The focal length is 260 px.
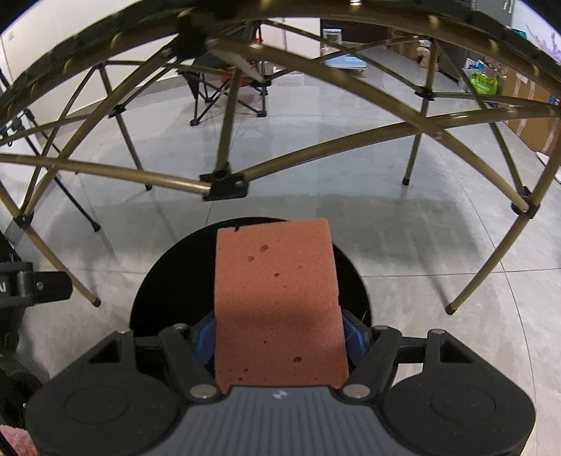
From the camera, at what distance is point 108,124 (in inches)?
49.44

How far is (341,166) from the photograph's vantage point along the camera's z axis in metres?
0.768

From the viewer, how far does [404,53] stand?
92.37 inches

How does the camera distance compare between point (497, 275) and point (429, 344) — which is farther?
point (497, 275)

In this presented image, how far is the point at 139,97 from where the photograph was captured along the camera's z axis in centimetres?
152.6

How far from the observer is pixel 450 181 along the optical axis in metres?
0.724

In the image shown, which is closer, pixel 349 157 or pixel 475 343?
pixel 475 343

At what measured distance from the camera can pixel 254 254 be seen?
5.36 inches

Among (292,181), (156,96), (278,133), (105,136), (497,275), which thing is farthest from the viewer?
(156,96)

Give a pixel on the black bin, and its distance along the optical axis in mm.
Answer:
(154, 281), 240 mm

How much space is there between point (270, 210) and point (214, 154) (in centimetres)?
36.8

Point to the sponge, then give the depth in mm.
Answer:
(279, 302), 126 mm

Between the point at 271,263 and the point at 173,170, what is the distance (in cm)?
82.8

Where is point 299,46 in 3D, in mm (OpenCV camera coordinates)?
(113, -1353, 1301)

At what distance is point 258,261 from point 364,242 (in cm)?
49.8

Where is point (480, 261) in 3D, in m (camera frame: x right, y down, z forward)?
(0.519, 0.020, 0.534)

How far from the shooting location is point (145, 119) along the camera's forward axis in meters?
1.172

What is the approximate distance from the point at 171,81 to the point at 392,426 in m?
2.103

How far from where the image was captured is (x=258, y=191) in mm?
711
